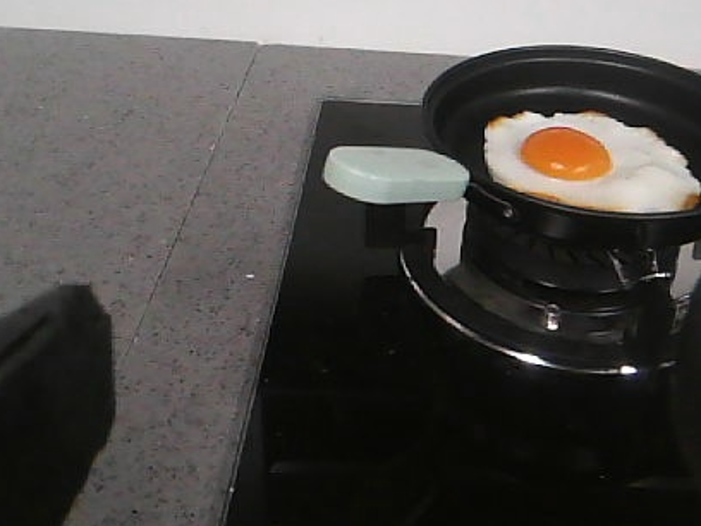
closest to lens, the point at column 425, row 267 or the point at column 241, row 214: The point at column 425, row 267.
the point at column 679, row 306 z-depth: 0.39 m.
the point at column 444, row 234 z distance from camera: 0.44 m.
the point at column 665, row 468 camera depth: 0.34 m.
depth at the point at column 189, row 513: 0.33 m.
distance between the point at column 679, row 306 and the point at column 241, row 214: 0.24 m.
the point at column 315, row 126 distance to camera: 0.56 m.
the point at column 665, row 468 ↔ the point at column 189, row 513 distance: 0.18 m.
